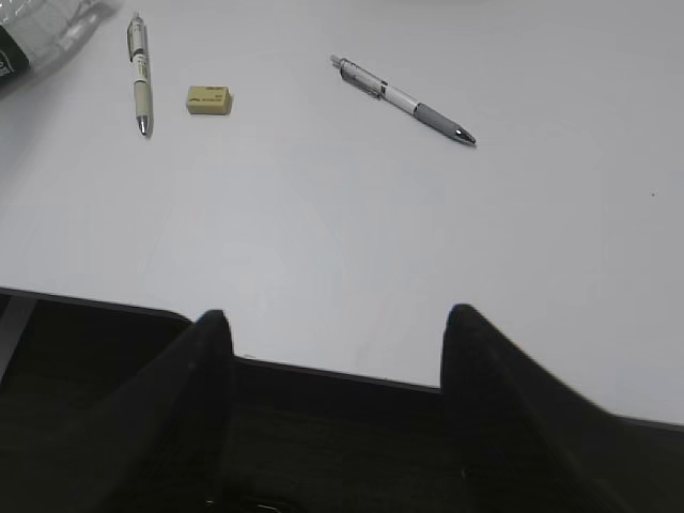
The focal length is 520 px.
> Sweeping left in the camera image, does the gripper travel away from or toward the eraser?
Toward
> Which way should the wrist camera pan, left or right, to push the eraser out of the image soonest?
Right
